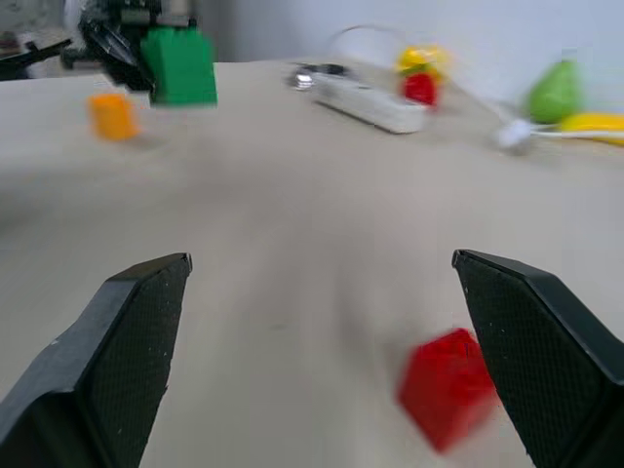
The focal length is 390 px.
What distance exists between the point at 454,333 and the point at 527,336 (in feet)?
0.34

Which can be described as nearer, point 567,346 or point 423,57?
point 567,346

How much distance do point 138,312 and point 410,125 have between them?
478 millimetres

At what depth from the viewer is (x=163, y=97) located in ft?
0.79

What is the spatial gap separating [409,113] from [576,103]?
28.0 centimetres

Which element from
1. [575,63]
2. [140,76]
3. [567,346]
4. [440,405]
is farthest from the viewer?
[575,63]

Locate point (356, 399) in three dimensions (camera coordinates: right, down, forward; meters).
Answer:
(0.024, 0.079, 0.183)

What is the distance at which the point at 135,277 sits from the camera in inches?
2.95

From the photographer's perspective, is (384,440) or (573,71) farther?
(573,71)

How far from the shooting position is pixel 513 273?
7.7 cm

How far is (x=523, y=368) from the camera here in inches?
2.83

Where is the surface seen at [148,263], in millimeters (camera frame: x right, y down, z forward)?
(-36, 7, 87)

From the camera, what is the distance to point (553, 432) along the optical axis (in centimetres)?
6.4

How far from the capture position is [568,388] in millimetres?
61

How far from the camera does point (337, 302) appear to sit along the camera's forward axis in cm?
23.6

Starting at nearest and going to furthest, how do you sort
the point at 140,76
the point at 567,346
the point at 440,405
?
the point at 567,346 → the point at 440,405 → the point at 140,76

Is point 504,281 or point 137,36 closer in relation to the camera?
point 504,281

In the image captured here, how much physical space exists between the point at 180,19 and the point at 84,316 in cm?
27.6

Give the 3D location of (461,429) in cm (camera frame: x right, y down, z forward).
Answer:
(6.4, 8.1, 15.6)

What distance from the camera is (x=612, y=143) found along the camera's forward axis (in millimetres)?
515

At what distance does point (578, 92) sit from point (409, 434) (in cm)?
59.7

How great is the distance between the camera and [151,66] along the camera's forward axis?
9.58 inches

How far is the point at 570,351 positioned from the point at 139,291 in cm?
7.5
